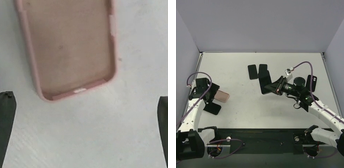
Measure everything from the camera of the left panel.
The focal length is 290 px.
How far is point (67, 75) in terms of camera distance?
0.255 m

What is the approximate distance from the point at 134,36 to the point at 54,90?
0.090 metres

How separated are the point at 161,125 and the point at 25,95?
13.6 cm

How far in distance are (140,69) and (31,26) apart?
0.121 m

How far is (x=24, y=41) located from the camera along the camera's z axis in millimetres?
225

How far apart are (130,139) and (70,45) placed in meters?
0.140

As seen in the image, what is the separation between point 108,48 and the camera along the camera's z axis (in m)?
0.260

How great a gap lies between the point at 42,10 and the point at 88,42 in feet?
0.165

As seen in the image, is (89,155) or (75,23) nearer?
(75,23)

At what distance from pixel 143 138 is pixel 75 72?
13.2 cm

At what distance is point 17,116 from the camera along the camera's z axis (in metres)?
0.251

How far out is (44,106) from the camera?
0.259m

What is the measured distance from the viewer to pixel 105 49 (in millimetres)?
260

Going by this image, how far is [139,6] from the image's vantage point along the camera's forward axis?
0.255m

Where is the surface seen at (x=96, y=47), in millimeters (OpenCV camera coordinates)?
(11, -33, 255)

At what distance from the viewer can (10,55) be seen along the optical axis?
22.5cm

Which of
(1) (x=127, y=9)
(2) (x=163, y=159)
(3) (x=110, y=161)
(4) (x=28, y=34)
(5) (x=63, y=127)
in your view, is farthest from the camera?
(2) (x=163, y=159)

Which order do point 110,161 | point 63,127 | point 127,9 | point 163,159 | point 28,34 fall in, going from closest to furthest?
point 28,34 → point 127,9 → point 63,127 → point 110,161 → point 163,159

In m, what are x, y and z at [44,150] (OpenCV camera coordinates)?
(-0.038, 0.063, 0.281)

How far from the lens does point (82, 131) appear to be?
290 millimetres

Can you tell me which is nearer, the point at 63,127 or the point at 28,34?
the point at 28,34

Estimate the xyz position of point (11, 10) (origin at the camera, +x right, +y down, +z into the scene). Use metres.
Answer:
(-0.053, -0.054, 0.210)

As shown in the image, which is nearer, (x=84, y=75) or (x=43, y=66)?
(x=43, y=66)
